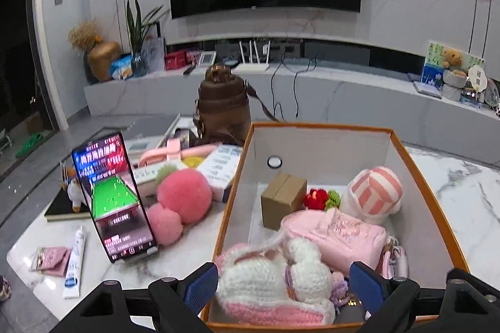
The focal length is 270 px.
Measure how far the pink-striped plush at (376, 194) and the brown bottle at (222, 109) are from each other.
Answer: 339 millimeters.
What is the true 3D distance from the tube at (76, 265) to the small cardboard box at (284, 201)?
Answer: 326 millimeters.
How far is the marble table at (496, 208) away from the orange box at (431, 194)?
Answer: 305 millimeters.
Work out how far the lit phone at (114, 197) is from the camera's viewpoint.
Answer: 282 millimeters.
Report the depth value at the brown bottle at (222, 109).
Answer: 476 millimeters.
Measure longest side of the small cardboard box at (284, 201).
Answer: 78 millimeters.
